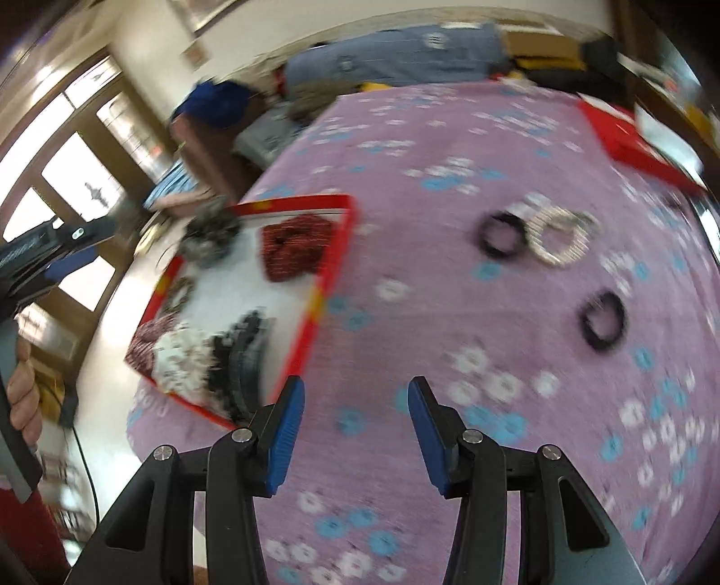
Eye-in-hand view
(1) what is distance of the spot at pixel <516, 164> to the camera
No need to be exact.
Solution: 11 in
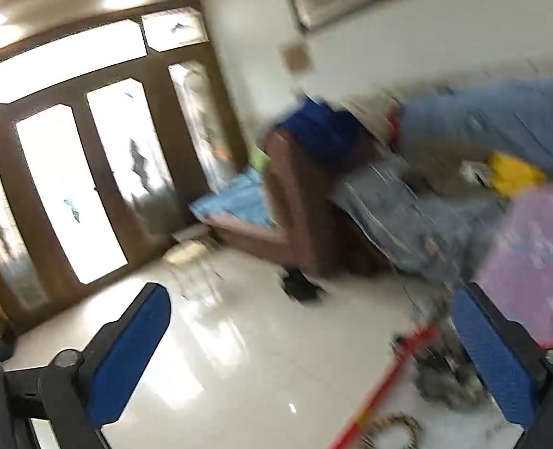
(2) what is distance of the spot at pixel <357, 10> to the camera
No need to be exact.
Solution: 79 in
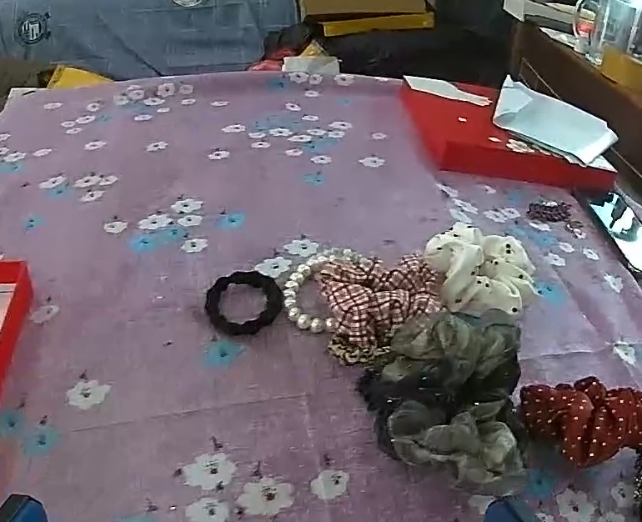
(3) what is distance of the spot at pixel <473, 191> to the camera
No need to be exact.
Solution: 21 in
